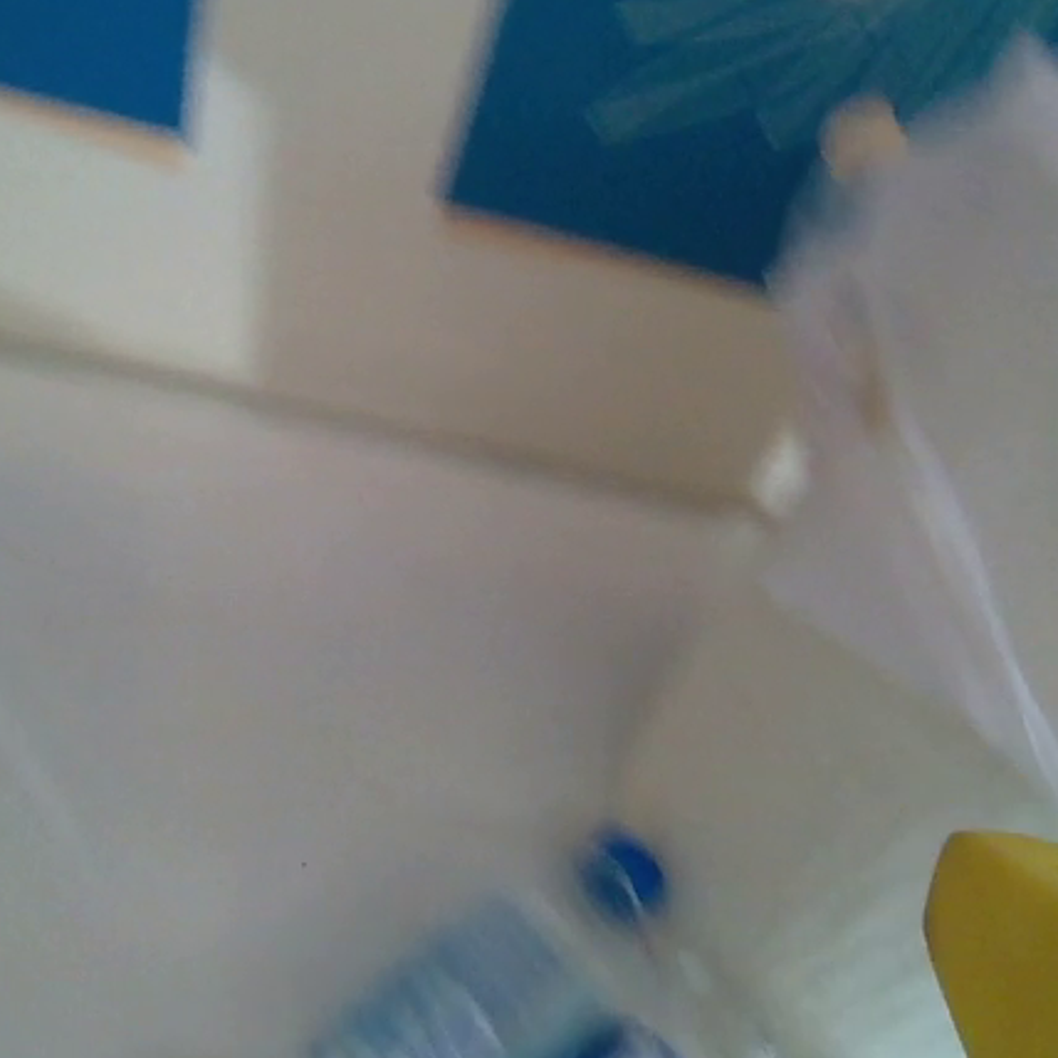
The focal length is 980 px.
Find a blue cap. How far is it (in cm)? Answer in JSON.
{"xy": [619, 871], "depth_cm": 35.8}
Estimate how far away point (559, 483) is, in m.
0.572
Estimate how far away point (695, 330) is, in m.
0.532
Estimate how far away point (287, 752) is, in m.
0.402
